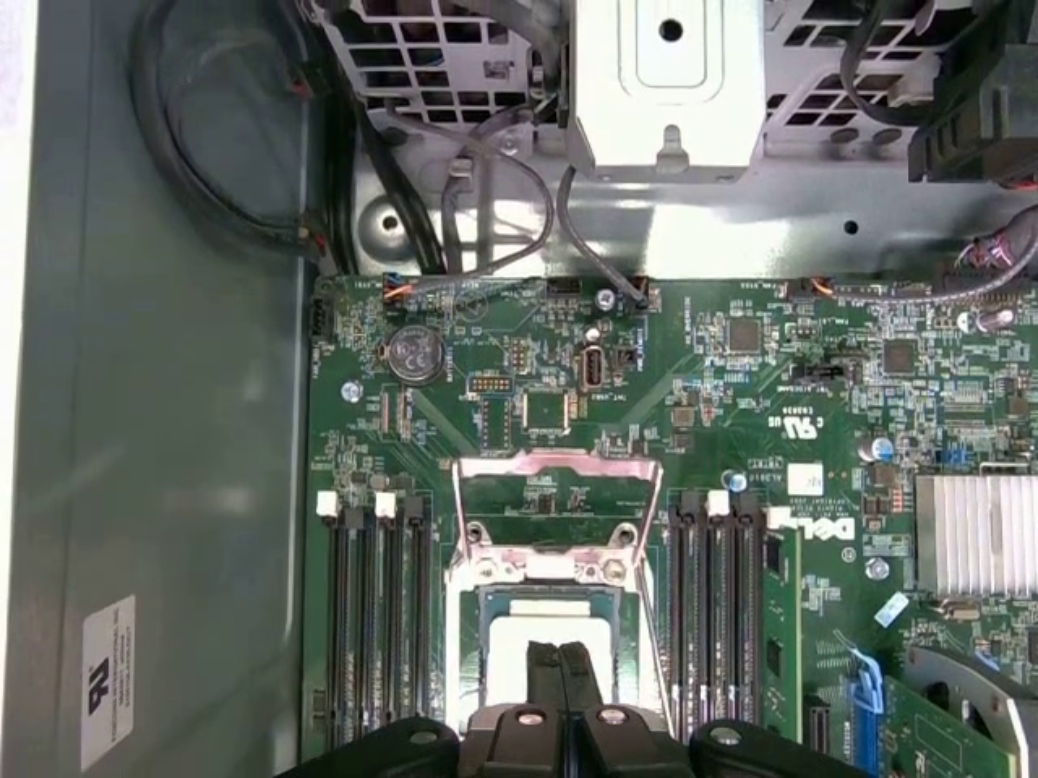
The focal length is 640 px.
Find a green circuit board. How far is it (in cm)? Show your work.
Pixel: (763, 389)
Endpoints: (307, 516), (914, 521)
Apparent size = √((914 − 307)² + (521 − 516)²) = 607 px
Physical size ≈ 22.4 cm
Depth = focal length × physical size / apparent size = 640 × 22.4 / 607 = 23.6 cm
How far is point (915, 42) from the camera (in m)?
0.19
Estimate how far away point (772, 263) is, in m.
0.26
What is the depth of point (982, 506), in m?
0.23
